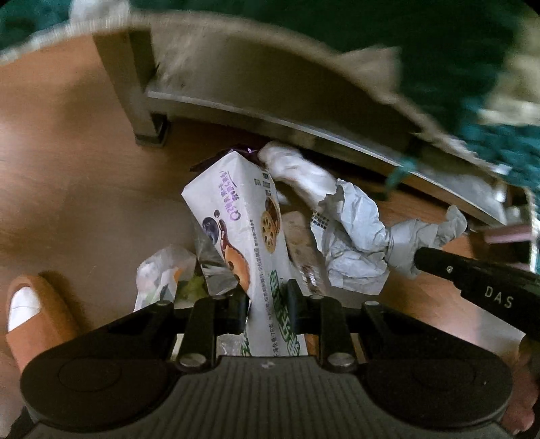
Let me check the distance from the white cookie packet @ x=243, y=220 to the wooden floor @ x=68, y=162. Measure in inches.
Approximately 9.7in.

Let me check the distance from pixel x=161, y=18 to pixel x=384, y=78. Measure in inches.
Approximately 4.3in.

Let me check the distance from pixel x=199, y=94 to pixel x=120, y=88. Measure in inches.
Approximately 2.4in.

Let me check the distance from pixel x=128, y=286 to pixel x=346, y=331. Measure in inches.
Approximately 9.2in.

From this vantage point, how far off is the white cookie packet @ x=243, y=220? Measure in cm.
Somewhere near 12.6cm.

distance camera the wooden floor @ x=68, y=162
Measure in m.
0.219m, roughly.

